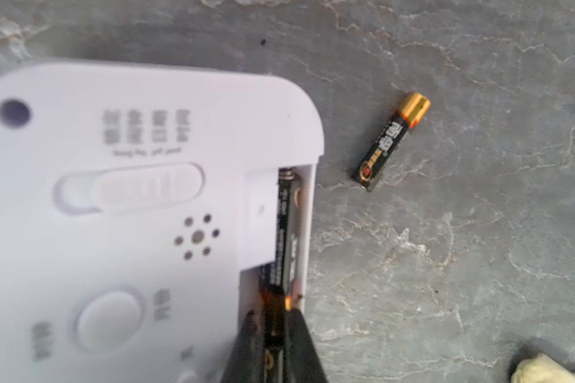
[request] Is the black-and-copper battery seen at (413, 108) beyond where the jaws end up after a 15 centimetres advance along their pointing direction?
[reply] No
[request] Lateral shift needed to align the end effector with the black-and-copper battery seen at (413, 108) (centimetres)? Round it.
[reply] About 6 centimetres to the right, I think.
